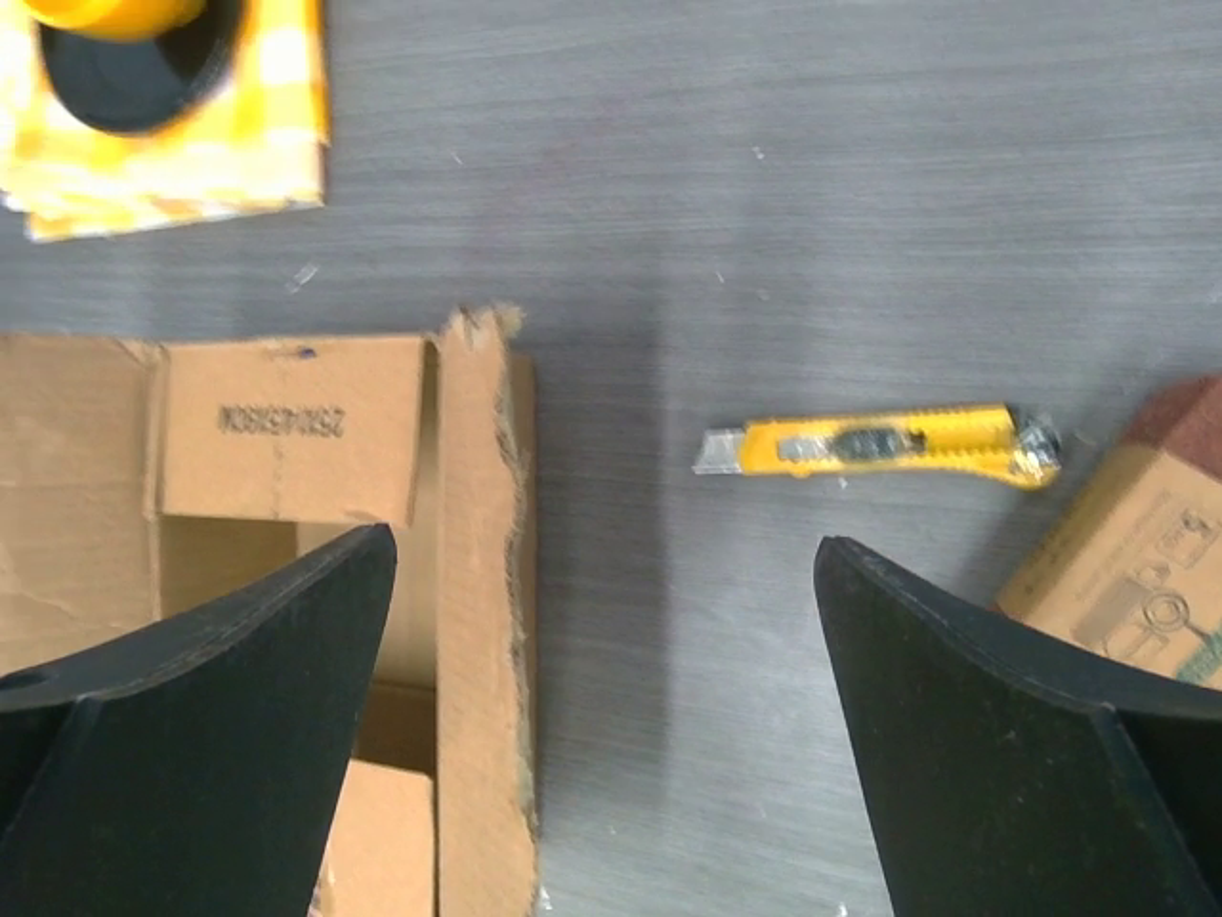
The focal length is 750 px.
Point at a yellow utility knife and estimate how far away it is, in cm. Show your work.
Position in the image: (1003, 444)
Edge pixels: (707, 432), (1058, 448)
Span in the image = √((1058 - 707)² + (448 - 432)²) = 351 px
True span ≈ 14.4 cm
Distance from the camera = focal length · true span / span in the image = 750 · 14.4 / 351 = 30.8 cm
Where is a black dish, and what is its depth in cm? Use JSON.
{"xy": [117, 86], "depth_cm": 42.1}
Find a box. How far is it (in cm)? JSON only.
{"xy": [172, 472], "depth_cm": 32.3}
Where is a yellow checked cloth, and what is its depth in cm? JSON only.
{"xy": [243, 153], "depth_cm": 40.1}
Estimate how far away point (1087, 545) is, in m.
0.26
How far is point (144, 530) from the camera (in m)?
0.33
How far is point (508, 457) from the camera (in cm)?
23.2
